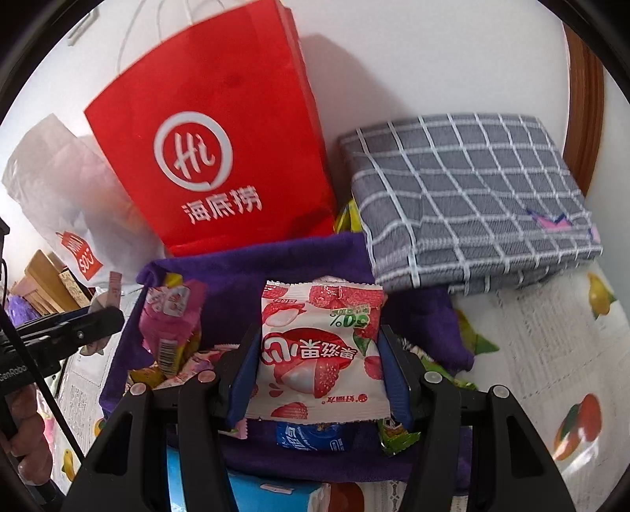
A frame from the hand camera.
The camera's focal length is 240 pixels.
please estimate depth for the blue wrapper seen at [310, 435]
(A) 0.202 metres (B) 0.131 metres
B

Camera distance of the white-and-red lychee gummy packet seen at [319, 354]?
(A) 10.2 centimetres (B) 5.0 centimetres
A

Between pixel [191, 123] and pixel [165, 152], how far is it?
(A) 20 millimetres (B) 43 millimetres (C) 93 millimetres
B

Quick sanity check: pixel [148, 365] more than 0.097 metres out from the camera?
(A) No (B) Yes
B

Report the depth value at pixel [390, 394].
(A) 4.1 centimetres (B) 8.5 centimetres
B

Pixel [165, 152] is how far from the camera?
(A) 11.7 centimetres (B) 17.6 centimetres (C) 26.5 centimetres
B

